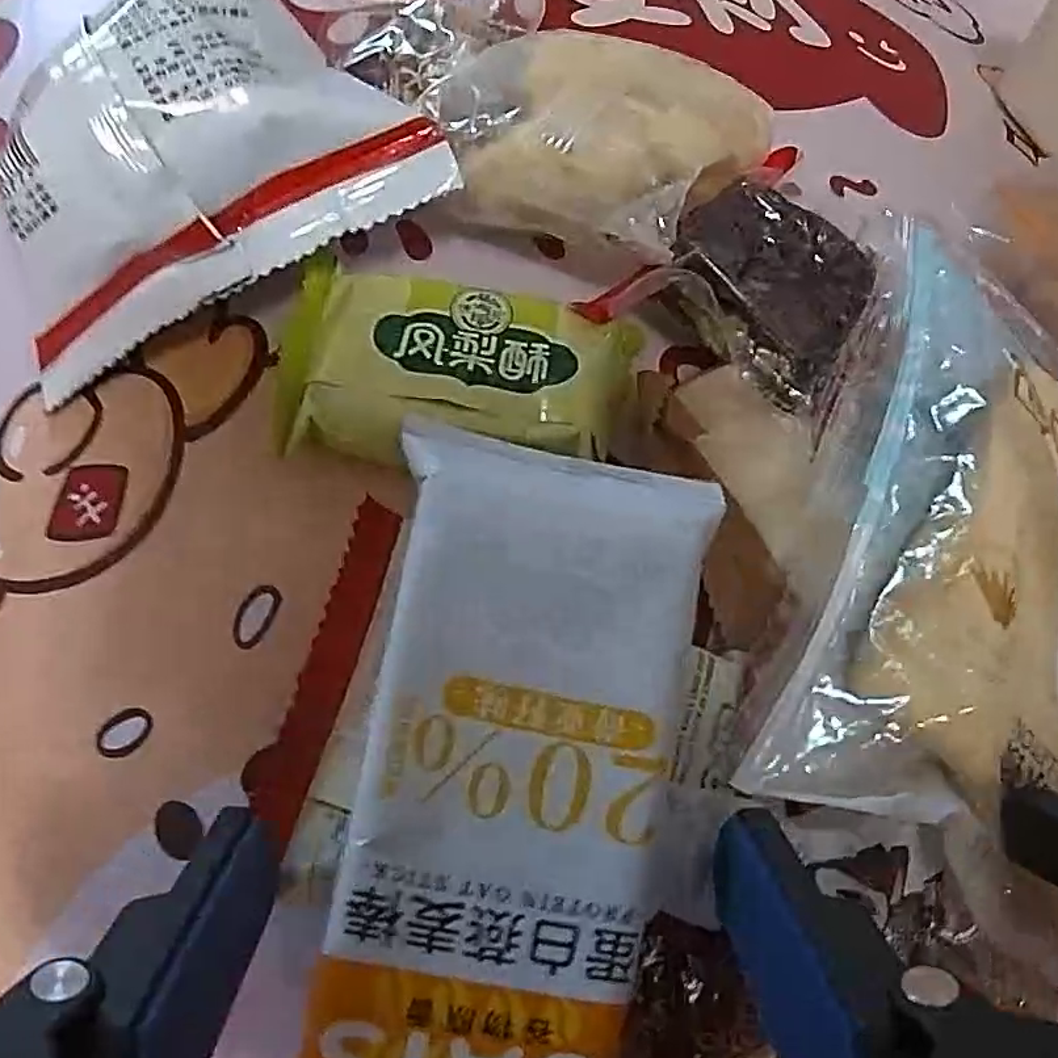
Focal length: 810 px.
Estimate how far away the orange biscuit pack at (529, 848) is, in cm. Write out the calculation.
Real size: about 4.0 cm
Opposite edges: (353, 811), (654, 875)
Size in pixels = sqrt((654 - 353)^2 + (875 - 811)^2) = 308 px
Distance = focal length * real size / size in pixels = 810 * 4.0 / 308 = 10.5 cm
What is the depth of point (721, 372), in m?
0.152
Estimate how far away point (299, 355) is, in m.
0.140
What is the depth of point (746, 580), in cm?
14.4
